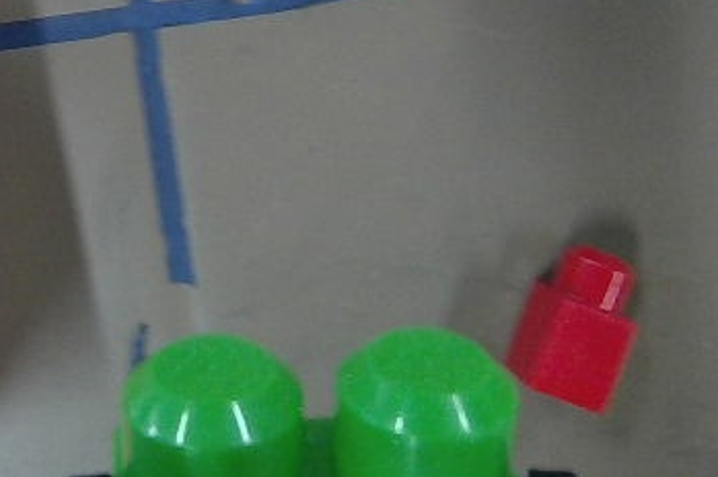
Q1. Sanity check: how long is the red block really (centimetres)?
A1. Somewhere around 5.9 cm.

